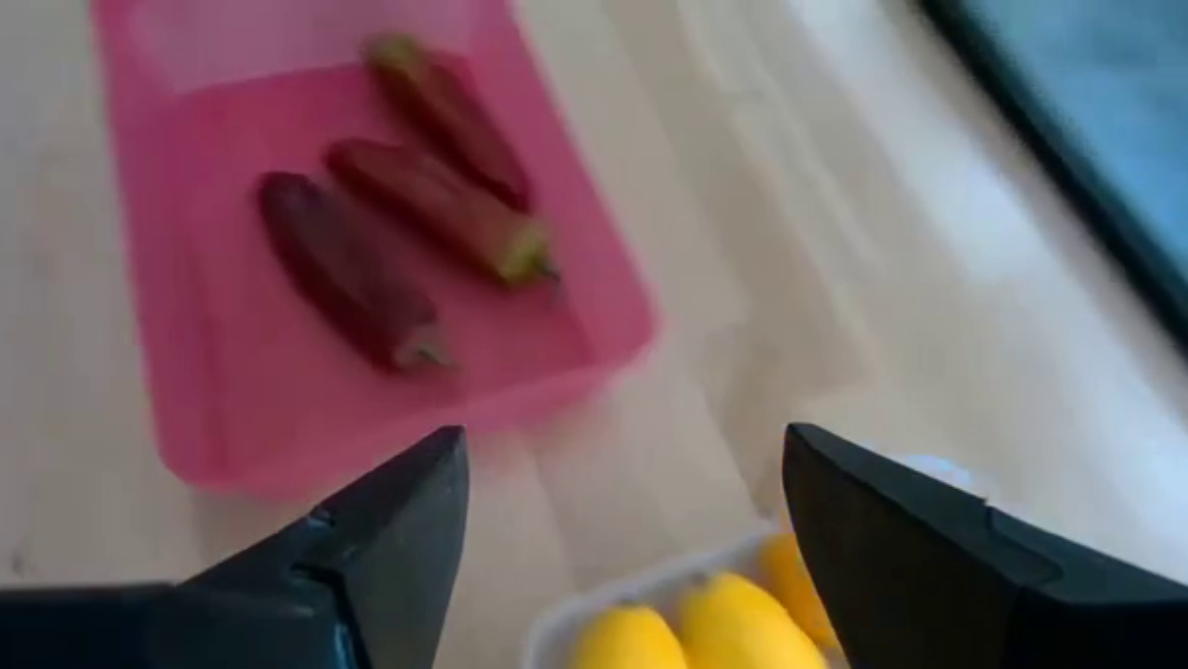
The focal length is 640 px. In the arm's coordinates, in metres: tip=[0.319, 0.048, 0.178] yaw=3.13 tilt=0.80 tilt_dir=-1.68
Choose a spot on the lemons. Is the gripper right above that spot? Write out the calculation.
Lemons: pixel (757, 652)
Spot straight below the gripper: (535, 578)
Gap right in the picture ≈ 0.079 m
Gap up in the picture ≈ -0.029 m
Picture right, in the arm's axes = (cos(yaw), sin(yaw)) = (cos(3.13), sin(3.13)) = (-1.000, 0.012)
Picture up, in the arm's axes = (-sin(yaw), cos(yaw)) = (-0.012, -1.000)
Move = gap right × picture right + gap up × picture up = 0.079 × (-1.000, 0.012) + (-0.029) × (-0.012, -1.000) = (-0.079, 0.030) m
Goal = tip + move = (0.319, 0.048) + (-0.079, 0.030) = (0.240, 0.078) m
Length of the move = √((-0.079)² + 0.030²) = 0.085 m
Lined up (within 0.02 m)? 0.085 ≥ 0.02, so no
